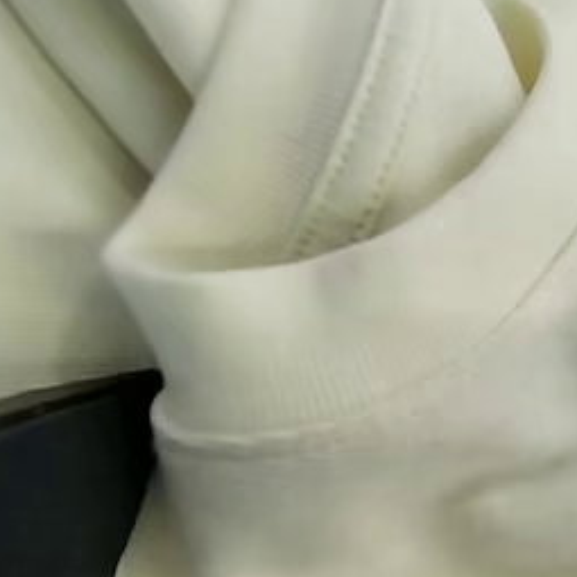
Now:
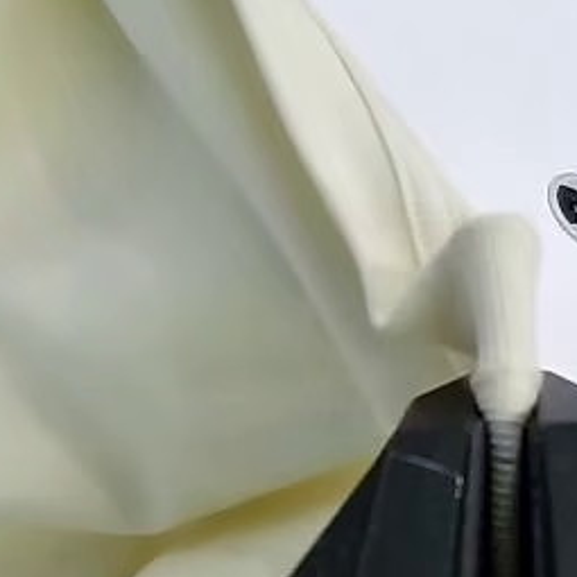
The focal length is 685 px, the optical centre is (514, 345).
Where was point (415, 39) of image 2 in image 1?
out of view
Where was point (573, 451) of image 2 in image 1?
on the gripper
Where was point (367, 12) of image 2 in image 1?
out of view
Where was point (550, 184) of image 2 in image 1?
out of view
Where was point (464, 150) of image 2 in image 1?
out of view
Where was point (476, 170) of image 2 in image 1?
out of view
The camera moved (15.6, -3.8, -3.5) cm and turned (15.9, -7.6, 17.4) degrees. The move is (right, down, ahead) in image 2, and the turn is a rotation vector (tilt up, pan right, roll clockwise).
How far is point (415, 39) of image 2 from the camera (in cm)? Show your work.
Same point in image 1: out of view, so can't triangulate
Depth by eye ≈ 39.3 cm
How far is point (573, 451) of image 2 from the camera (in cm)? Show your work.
Same point in image 1: it moves with the camera, so can't triangulate
Depth by eye ≈ 7.2 cm
